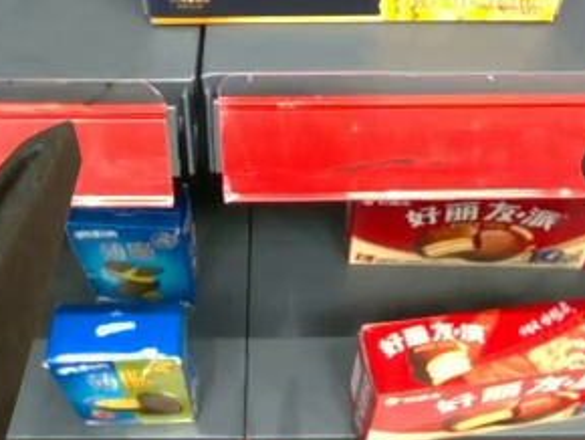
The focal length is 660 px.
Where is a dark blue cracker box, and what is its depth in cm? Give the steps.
Position in the image: (120, 366)
Opposite edges: (45, 363), (190, 363)
Apparent span = 190 − 45 = 145 px
Physical span ≈ 10.2 cm
Distance from the camera = focal length × physical span ÷ apparent span = 660 × 10.2 ÷ 145 = 46.4 cm
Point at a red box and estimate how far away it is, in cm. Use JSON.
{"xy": [545, 235], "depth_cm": 61.7}
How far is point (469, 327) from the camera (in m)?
0.494
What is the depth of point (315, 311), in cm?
62.1
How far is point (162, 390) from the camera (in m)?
0.507
